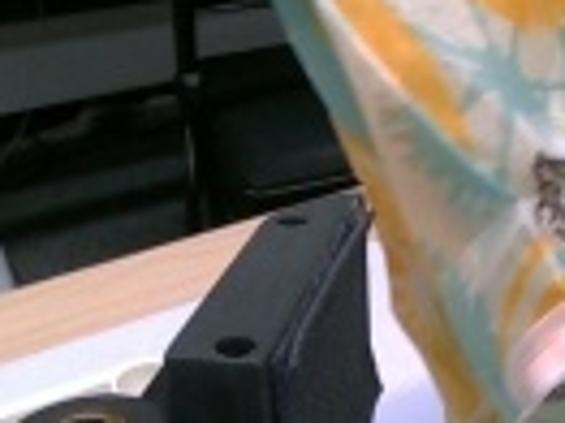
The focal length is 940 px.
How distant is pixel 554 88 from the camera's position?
4.85 inches

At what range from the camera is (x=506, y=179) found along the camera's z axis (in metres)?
0.115

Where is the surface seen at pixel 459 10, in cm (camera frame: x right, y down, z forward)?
(2.2, -2.5, 11.5)

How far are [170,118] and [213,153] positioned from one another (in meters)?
1.086

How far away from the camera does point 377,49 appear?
10.9 centimetres

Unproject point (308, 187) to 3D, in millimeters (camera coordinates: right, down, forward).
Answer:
(33, -27, 1112)

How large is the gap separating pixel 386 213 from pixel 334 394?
0.034 meters

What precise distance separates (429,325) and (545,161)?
0.028 m

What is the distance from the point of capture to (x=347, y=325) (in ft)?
0.308

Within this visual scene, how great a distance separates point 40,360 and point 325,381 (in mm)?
375

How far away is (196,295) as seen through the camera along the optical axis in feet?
1.605

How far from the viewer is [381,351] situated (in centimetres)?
41.6

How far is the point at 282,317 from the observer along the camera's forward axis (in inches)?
3.21

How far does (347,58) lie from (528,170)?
27 mm

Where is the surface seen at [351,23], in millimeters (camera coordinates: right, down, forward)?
(8, -21, 110)

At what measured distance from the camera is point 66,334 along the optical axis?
0.474 metres

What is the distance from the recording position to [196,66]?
43.07 inches

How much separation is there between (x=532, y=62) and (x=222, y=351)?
6.4 centimetres
